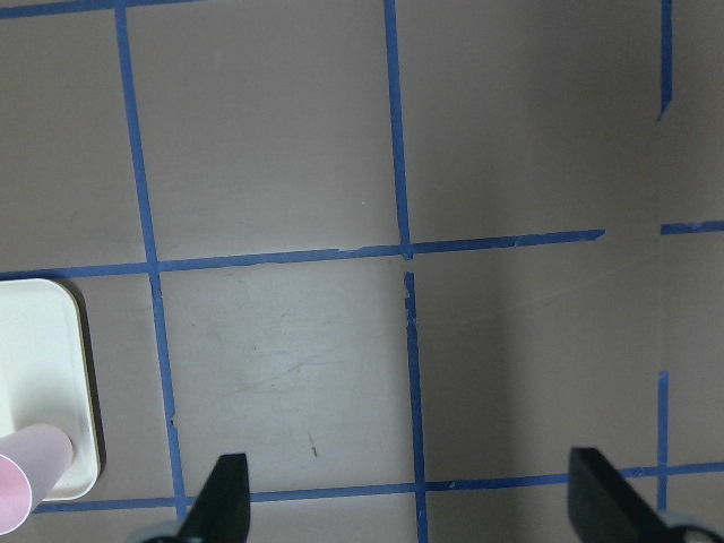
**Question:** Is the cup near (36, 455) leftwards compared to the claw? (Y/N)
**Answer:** Y

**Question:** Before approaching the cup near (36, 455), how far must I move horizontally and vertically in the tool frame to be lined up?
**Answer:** 30.4cm to the left / 13.6cm down

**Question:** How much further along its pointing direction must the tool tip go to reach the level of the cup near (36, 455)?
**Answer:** Approximately 28.4cm

